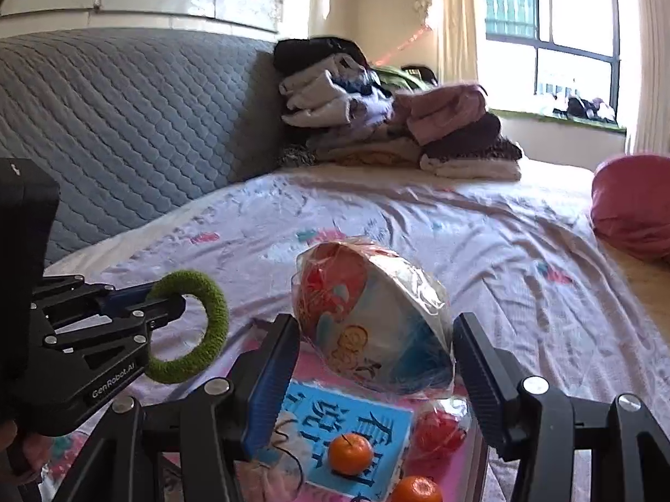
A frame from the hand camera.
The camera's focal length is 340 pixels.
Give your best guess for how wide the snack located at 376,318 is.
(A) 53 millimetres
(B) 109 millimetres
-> (A) 53 millimetres
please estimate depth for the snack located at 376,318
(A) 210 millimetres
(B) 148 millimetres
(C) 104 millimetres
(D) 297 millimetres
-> (C) 104 millimetres
